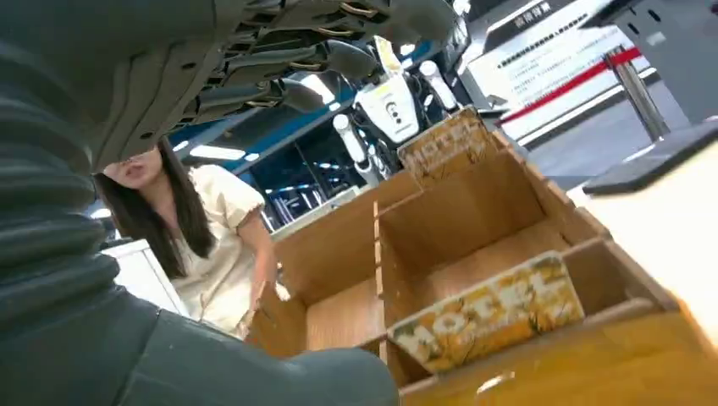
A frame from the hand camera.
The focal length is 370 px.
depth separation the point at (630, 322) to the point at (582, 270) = 2.7 cm.
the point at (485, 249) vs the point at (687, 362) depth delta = 12.4 cm.
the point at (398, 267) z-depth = 22.5 cm.
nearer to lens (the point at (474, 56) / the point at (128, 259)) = The point at (128, 259).
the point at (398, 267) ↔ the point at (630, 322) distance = 13.1 cm.
